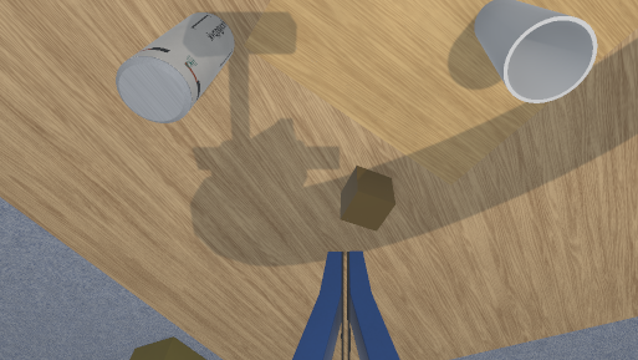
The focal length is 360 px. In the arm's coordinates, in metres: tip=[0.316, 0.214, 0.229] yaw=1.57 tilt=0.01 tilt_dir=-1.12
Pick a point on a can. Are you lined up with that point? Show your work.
Can: pixel (175, 69)
Going straight down, the gripper lands at: (345, 28)
Gap right in the image ~ -0.120 m
Gap up in the image ~ 0.007 m (measured parallel to the ground, though from here the point appears below the landing spot)
Image right, in the arm's axes = (cos(yaw), sin(yaw)) = (cos(1.57), sin(1.57)) = (0.001, 1.000)
Image up, in the arm's axes = (-sin(yaw), cos(yaw)) = (-1.000, 0.001)
Move = gap right * image right + gap up * image up = -0.120 * (0.001, 1.000) + 0.007 * (-1.000, 0.001) = (-0.007, -0.120) m
New position = tip + move = (0.316, 0.214) + (-0.007, -0.120) = (0.309, 0.094) m
Distance to move = sqrt((-0.007)**2 + (-0.120)**2) = 0.120 m
Lined up (within 0.02 m)? 0.120 >= 0.02, so no
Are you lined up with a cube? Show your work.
Cube: pixel (367, 198)
Going straight down, the gripper lands at: (345, 28)
Gap right in the image ~ 0.026 m
Gap up in the image ~ -0.184 m
Image right, in the arm's axes = (cos(yaw), sin(yaw)) = (cos(1.57), sin(1.57)) = (0.001, 1.000)
Image up, in the arm's axes = (-sin(yaw), cos(yaw)) = (-1.000, 0.001)
Move = gap right * image right + gap up * image up = 0.026 * (0.001, 1.000) + (-0.184) * (-1.000, 0.001) = (0.184, 0.026) m
New position = tip + move = (0.316, 0.214) + (0.184, 0.026) = (0.500, 0.240) m
Distance to move = sqrt(0.184**2 + 0.026**2) = 0.186 m
Lined up (within 0.02 m)? 0.186 >= 0.02, so no
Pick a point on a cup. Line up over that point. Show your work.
Cup: pixel (540, 52)
Going straight down, the gripper lands at: (345, 28)
Gap right in the image ~ 0.176 m
Gap up in the image ~ -0.006 m
Image right, in the arm's axes = (cos(yaw), sin(yaw)) = (cos(1.57), sin(1.57)) = (0.001, 1.000)
Image up, in the arm's axes = (-sin(yaw), cos(yaw)) = (-1.000, 0.001)
Move = gap right * image right + gap up * image up = 0.176 * (0.001, 1.000) + (-0.006) * (-1.000, 0.001) = (0.006, 0.176) m
New position = tip + move = (0.316, 0.214) + (0.006, 0.176) = (0.322, 0.390) m
Distance to move = sqrt(0.006**2 + 0.176**2) = 0.176 m
Lined up already (within 0.02 m)? 0.176 >= 0.02, so no
